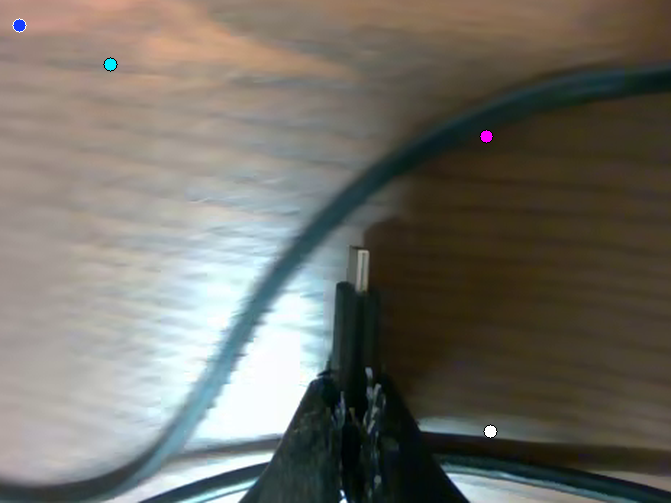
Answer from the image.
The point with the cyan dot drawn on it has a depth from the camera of 9.4 centimetres.
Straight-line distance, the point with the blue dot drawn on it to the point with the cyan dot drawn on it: 2.2 centimetres.
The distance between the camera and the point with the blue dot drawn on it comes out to 9.6 centimetres.
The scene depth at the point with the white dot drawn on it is 9.4 centimetres.
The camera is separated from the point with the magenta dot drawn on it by 8.2 centimetres.
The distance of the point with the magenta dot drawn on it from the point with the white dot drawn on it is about 5.8 centimetres.
